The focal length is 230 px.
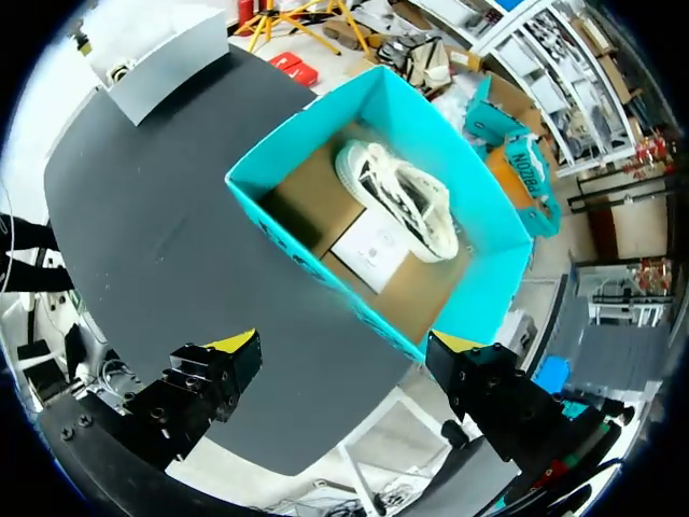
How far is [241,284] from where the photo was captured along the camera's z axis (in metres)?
0.333

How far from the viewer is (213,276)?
321 millimetres

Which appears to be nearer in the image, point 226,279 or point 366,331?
point 226,279

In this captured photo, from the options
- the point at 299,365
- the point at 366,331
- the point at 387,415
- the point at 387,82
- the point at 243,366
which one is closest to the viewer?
the point at 243,366

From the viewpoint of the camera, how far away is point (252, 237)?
13.51 inches

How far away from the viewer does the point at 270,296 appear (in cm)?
34.5

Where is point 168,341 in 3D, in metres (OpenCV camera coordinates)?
(-0.311, 0.150, 0.286)

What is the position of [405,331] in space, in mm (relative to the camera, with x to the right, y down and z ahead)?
(109, 139, 397)

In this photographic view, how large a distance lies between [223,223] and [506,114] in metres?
1.433

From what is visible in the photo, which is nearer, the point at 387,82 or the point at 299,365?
the point at 387,82

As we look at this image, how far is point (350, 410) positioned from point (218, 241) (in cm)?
39.0

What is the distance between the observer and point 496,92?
0.864 m

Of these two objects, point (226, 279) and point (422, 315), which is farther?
point (422, 315)

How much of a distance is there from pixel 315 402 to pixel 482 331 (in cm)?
31.2

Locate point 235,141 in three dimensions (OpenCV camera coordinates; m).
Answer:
(-0.202, -0.208, 0.340)

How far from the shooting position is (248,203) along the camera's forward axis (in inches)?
8.34

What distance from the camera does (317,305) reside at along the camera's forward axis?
36.4 centimetres

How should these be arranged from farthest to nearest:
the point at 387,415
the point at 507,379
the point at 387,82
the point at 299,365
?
the point at 387,415 > the point at 299,365 > the point at 387,82 > the point at 507,379

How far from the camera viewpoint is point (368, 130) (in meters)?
0.391

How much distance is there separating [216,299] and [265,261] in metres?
0.105

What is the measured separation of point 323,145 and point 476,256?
0.387m

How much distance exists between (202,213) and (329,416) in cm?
43.1

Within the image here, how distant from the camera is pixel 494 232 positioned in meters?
0.362
